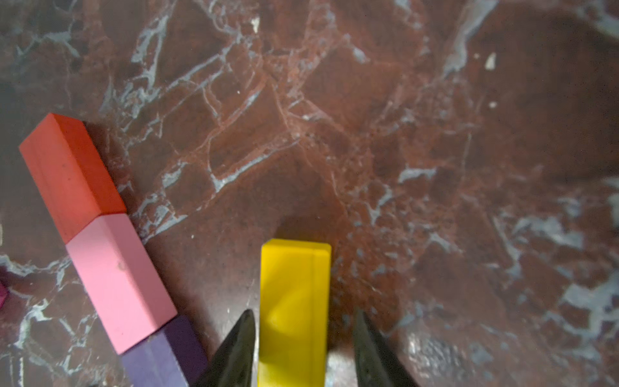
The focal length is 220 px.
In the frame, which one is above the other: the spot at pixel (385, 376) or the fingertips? the fingertips
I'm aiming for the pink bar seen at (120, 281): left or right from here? left
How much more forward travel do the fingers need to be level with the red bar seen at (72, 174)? approx. 1.6 inches
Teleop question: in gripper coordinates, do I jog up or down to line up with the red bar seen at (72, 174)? up
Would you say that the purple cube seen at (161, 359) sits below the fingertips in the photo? yes
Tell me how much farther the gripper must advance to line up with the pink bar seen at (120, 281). approx. 0.6 inches
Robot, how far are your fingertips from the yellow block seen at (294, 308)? approx. 0.4 inches
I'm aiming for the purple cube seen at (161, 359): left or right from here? left
